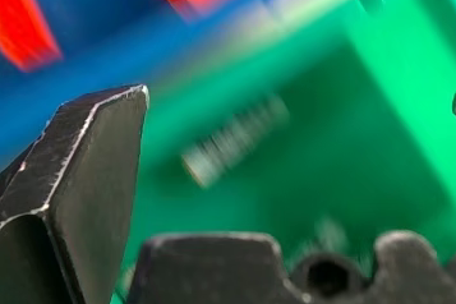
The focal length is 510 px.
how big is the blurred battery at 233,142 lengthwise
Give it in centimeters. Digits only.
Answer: 4.4
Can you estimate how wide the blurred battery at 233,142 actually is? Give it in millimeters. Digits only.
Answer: 15
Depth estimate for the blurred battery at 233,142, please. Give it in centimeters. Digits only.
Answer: 18.6
